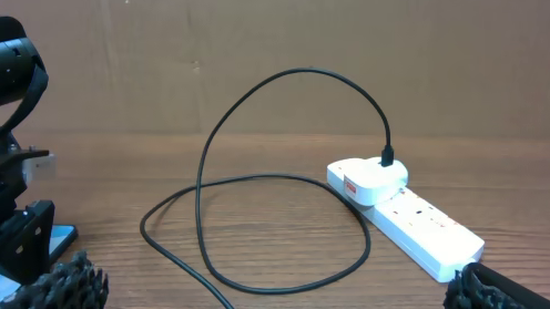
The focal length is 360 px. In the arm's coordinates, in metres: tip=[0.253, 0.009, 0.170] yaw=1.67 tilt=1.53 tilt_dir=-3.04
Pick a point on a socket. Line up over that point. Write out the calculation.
Socket: pixel (420, 222)
Where the gripper would land: below the image
Gap right in the image ≈ 0.136 m
Gap up in the image ≈ 0.228 m
Image right, in the arm's axes = (cos(yaw), sin(yaw)) = (cos(1.67), sin(1.67)) = (-0.099, 0.995)
Image up, in the arm's axes = (-sin(yaw), cos(yaw)) = (-0.995, -0.099)
Move = gap right × image right + gap up × image up = 0.136 × (-0.099, 0.995) + 0.228 × (-0.995, -0.099) = (-0.240, 0.113) m
Goal = tip + move = (0.253, 0.009) + (-0.240, 0.113) = (0.013, 0.122) m
Distance to move = √((-0.240)² + 0.113²) = 0.265 m
Lined up already (within 0.02 m)? 0.265 ≥ 0.02, so no
